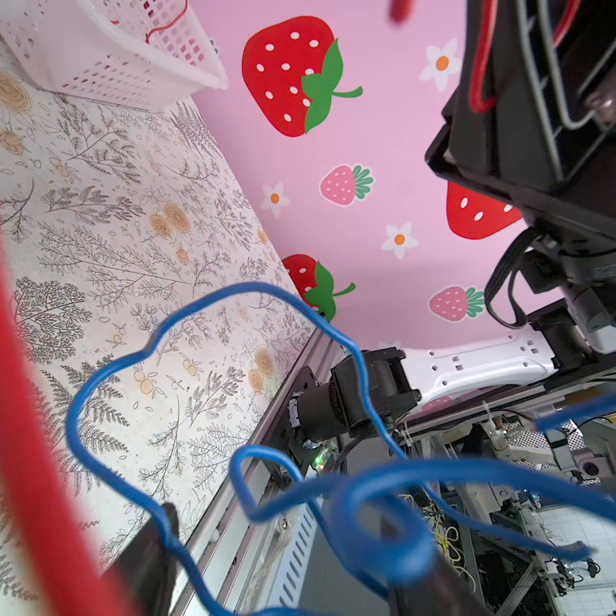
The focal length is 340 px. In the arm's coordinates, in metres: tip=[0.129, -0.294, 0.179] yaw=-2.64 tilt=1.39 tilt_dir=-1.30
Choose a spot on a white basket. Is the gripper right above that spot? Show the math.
White basket: pixel (82, 52)
Spot straight below the gripper: (279, 523)
Gap right in the picture ≈ -0.146 m
Gap up in the picture ≈ 0.318 m
Picture right, in the arm's axes = (cos(yaw), sin(yaw)) = (cos(-2.64), sin(-2.64)) = (-0.877, -0.481)
Picture up, in the arm's axes = (-sin(yaw), cos(yaw)) = (0.481, -0.877)
Move = gap right × picture right + gap up × picture up = -0.146 × (-0.877, -0.481) + 0.318 × (0.481, -0.877) = (0.281, -0.209) m
New position = tip + move = (0.129, -0.294) + (0.281, -0.209) = (0.410, -0.503) m
Distance to move = √(0.281² + (-0.209)²) = 0.350 m
Lined up (within 0.02 m)? 0.350 ≥ 0.02, so no
